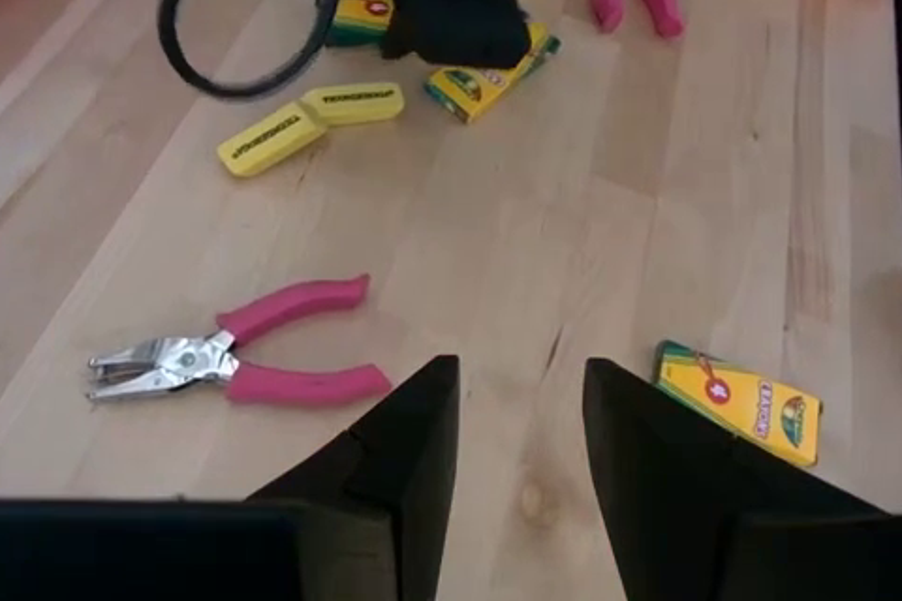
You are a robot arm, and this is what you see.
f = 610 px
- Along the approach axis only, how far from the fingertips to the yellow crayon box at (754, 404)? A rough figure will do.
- Approximately 20 cm
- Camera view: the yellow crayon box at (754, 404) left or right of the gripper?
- Right
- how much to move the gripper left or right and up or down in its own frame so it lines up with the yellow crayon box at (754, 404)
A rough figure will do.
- Right: 15 cm / down: 13 cm
